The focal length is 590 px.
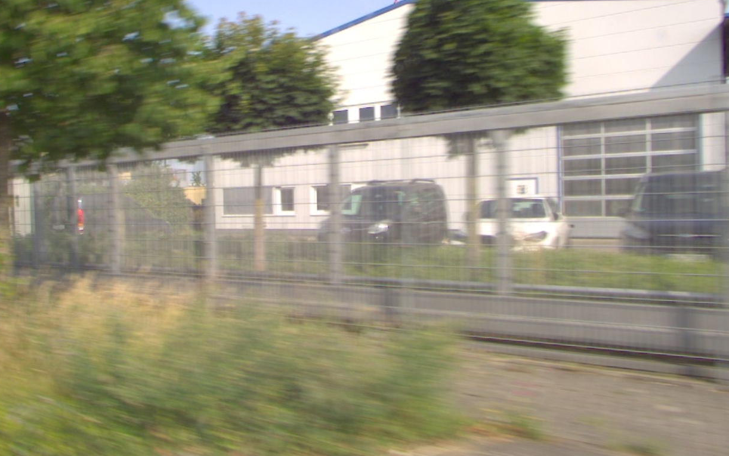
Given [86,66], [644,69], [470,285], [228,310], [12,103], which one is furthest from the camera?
[644,69]

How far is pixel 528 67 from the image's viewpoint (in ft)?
22.9

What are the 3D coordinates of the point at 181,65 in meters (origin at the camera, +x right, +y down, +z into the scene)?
(-1.40, -1.20, 4.31)

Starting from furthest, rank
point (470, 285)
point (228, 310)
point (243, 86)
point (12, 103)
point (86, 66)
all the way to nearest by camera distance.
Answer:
point (243, 86)
point (228, 310)
point (470, 285)
point (12, 103)
point (86, 66)

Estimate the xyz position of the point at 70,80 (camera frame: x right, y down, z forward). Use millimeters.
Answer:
(-2060, -991, 3862)

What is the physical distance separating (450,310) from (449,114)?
1.81 m

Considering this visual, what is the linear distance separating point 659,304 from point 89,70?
4.67 m

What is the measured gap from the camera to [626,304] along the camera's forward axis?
17.4 ft

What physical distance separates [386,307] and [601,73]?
17.4 meters

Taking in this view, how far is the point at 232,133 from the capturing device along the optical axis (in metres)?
8.14

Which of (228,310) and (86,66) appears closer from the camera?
(86,66)

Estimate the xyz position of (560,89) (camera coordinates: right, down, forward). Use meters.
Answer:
(2.39, -1.65, 7.57)

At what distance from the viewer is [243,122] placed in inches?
313

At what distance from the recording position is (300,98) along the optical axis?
26.7ft

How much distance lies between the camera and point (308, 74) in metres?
8.28

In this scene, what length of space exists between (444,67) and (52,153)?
177 inches

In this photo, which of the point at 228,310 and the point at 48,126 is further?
the point at 228,310

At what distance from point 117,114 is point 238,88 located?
142 inches

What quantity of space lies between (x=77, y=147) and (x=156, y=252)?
469cm

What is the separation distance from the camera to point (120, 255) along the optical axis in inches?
303

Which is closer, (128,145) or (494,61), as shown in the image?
(128,145)

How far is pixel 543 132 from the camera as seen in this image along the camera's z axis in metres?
5.40

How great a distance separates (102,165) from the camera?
16.0 ft
